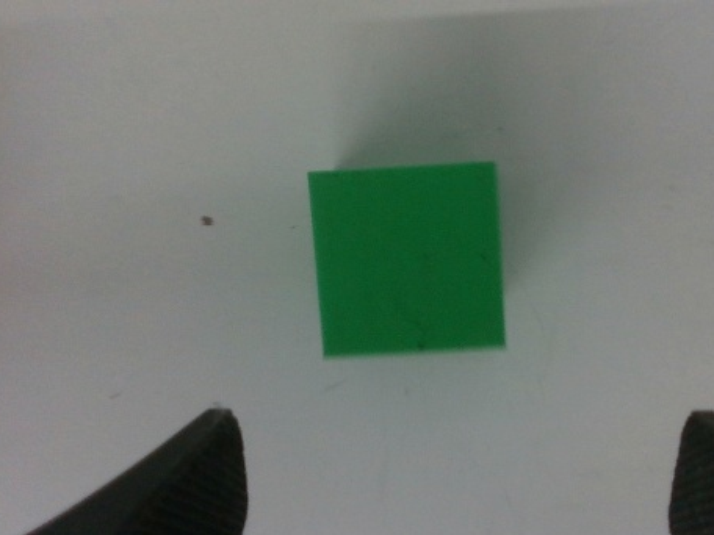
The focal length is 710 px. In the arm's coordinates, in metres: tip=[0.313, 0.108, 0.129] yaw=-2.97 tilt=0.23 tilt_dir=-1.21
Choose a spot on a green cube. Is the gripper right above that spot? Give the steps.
Green cube: at (406, 219)
Where the gripper would land: (454, 326)
Gap right in the image ≈ -0.013 m
Gap up in the image ≈ 0.039 m
Image right, in the arm's axes = (cos(yaw), sin(yaw)) = (cos(-2.97), sin(-2.97)) = (-0.985, -0.171)
Image up, in the arm's axes = (-sin(yaw), cos(yaw)) = (0.171, -0.985)
Move = gap right × image right + gap up × image up = -0.013 × (-0.985, -0.171) + 0.039 × (0.171, -0.985) = (0.019, -0.036) m
Target = tip + move = (0.313, 0.108) + (0.019, -0.036) = (0.332, 0.072) m
Distance to move = √(0.019² + (-0.036)²) = 0.041 m
Lined up (within 0.02 m)? 0.041 ≥ 0.02, so no
